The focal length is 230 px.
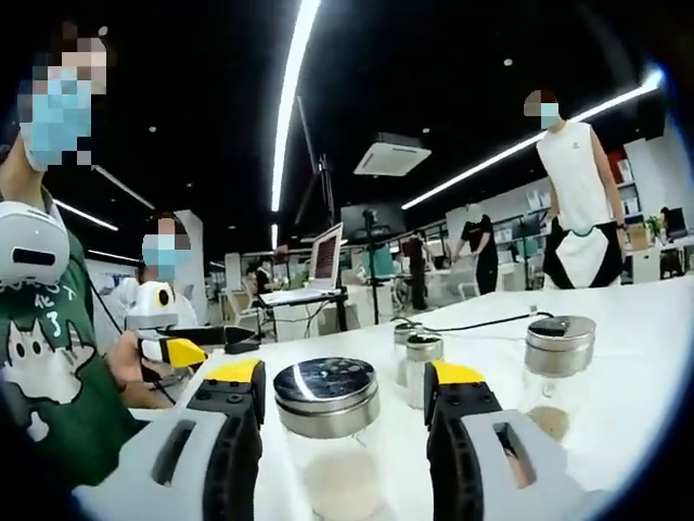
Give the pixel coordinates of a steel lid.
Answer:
(326, 434)

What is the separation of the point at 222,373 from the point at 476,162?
456.5 centimetres

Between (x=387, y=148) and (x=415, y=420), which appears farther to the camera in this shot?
(x=387, y=148)

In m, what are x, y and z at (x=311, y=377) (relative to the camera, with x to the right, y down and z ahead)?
(-0.017, 0.061, 0.108)

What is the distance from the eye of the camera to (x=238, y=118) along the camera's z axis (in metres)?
2.053

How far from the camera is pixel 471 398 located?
65 millimetres

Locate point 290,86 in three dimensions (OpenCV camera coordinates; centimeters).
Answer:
(-46.1, -146.7, 148.8)

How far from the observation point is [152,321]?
22.4 cm

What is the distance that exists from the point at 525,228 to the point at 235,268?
237.36 inches

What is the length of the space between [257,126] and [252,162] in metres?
0.844

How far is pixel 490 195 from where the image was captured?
475.9 centimetres

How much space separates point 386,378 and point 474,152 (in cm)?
409.9

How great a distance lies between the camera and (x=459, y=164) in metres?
3.610

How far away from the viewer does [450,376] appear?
0.085 meters

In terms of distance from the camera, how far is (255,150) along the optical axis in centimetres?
278.0

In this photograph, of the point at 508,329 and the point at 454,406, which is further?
the point at 508,329

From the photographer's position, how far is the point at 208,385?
66mm

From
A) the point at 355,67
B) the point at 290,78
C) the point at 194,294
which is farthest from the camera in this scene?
the point at 194,294
